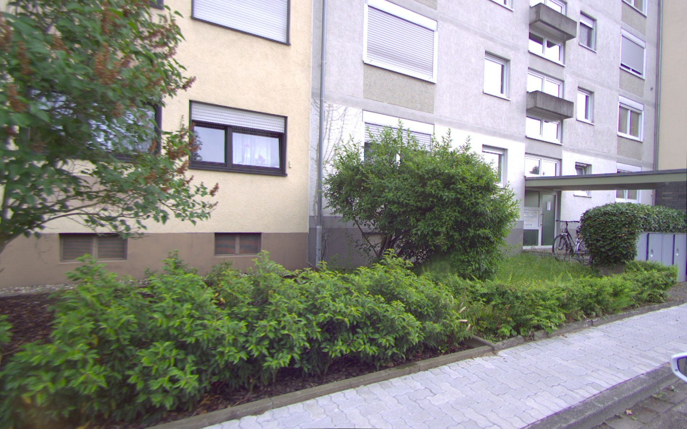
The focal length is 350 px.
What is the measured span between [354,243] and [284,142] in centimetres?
280

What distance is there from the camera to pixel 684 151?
1587cm

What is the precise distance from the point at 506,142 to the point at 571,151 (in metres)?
3.90

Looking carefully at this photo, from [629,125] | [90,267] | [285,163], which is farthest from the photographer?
[629,125]

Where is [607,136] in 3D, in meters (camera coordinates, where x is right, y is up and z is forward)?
(10.91, 3.25, 14.74)

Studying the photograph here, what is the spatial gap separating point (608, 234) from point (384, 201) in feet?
16.1

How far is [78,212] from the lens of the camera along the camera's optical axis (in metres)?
2.54

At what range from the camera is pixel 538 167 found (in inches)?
494

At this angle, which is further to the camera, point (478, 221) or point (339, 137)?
point (339, 137)

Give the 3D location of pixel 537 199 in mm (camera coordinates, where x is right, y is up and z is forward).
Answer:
(6839, 596, 12562)

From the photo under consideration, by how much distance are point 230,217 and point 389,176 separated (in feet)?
11.0

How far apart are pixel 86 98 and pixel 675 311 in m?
7.69

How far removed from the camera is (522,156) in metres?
11.8

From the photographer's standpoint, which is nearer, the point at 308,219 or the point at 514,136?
the point at 308,219

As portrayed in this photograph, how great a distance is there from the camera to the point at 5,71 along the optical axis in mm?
1898

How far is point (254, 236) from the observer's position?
7.44 m

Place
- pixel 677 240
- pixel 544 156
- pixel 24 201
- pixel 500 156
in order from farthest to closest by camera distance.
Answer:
pixel 544 156
pixel 500 156
pixel 677 240
pixel 24 201

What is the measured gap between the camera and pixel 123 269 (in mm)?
6231

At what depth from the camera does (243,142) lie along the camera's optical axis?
7.45m

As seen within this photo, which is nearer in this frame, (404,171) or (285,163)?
(404,171)

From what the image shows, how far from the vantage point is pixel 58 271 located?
574 centimetres

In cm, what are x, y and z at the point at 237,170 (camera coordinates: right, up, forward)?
(-221, 91, 715)

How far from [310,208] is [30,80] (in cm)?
602
